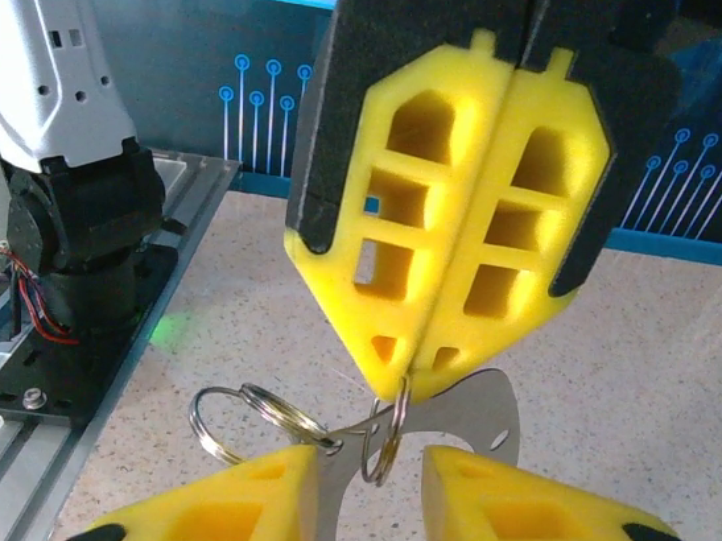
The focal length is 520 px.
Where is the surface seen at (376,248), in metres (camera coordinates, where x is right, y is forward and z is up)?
(0.003, 0.090, 0.004)

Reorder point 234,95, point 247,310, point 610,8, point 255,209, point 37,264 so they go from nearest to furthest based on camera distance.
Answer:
point 610,8
point 37,264
point 247,310
point 255,209
point 234,95

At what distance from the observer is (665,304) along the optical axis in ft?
1.831

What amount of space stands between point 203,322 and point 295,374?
0.303 ft

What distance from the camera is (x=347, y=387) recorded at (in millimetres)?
395

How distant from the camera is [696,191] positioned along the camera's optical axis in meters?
0.679

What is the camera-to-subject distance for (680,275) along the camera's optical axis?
2.018ft

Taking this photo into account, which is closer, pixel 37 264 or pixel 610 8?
pixel 610 8

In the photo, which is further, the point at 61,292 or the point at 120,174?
the point at 61,292

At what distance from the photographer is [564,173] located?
8.3 centimetres

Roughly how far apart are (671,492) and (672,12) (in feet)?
1.276

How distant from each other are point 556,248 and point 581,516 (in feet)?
0.135

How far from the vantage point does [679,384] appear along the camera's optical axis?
17.91 inches

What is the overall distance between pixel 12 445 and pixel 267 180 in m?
0.434

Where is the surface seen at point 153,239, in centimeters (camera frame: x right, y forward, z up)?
(-20.4, 50.8, 3.0)

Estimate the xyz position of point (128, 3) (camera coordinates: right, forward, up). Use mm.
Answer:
(-256, 569, 295)

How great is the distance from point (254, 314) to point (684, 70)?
55.7 centimetres

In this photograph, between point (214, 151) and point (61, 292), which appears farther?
point (214, 151)

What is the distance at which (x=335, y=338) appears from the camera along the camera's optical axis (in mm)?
435

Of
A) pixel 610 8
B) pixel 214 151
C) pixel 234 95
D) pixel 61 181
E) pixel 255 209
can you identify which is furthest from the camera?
pixel 214 151

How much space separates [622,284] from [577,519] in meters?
0.579

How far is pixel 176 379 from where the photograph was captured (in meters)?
0.374

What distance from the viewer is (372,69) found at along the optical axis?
7.0cm
